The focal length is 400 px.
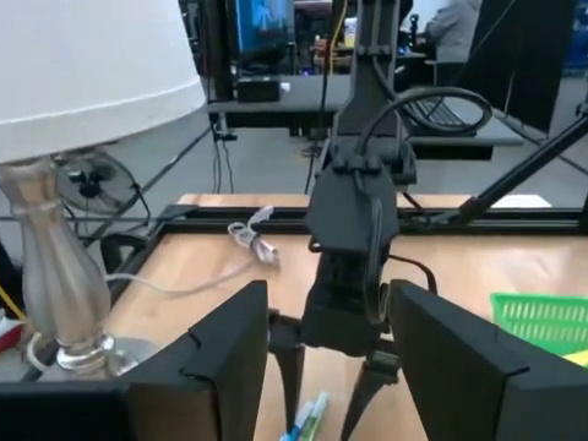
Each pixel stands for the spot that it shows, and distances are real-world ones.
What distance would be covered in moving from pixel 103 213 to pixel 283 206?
7.104 feet

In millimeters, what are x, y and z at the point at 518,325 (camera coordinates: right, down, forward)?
(244, 114, 429)

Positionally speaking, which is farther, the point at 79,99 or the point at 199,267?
the point at 199,267

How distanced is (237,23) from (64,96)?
2.826 ft

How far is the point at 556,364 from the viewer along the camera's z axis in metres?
0.061

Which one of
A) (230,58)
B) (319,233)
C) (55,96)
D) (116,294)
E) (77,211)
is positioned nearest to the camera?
(55,96)

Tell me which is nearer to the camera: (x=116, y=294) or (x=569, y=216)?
(x=116, y=294)

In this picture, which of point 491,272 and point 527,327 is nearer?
point 527,327

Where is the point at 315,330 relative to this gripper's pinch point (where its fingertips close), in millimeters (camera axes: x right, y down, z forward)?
(7, 62, 186)

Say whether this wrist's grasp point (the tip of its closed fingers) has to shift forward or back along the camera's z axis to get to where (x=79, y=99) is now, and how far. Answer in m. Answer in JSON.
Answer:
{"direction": "forward", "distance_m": 0.063}

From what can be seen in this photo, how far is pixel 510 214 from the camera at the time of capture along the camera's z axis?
704 mm

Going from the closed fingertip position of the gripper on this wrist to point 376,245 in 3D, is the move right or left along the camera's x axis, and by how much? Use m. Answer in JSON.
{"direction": "right", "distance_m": 0.045}

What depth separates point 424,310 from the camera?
8.4 centimetres

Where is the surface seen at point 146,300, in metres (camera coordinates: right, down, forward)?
(-0.200, 0.109, 0.533)

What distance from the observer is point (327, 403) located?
38.2cm

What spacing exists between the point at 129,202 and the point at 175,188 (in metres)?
0.649

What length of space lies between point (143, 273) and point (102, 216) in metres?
2.220

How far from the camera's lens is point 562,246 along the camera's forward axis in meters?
0.636

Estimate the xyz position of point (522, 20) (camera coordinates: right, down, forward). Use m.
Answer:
(2.113, -1.853, 3.681)

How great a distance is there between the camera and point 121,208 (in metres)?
2.570

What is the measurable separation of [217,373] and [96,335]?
0.321 m

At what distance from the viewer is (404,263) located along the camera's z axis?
0.603m

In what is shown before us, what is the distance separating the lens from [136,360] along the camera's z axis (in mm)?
382

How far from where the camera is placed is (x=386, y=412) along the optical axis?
372 mm

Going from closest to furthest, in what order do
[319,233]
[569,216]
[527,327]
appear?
[319,233] < [527,327] < [569,216]

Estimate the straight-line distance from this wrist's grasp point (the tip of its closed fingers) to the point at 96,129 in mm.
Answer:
136

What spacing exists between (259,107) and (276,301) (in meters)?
0.656
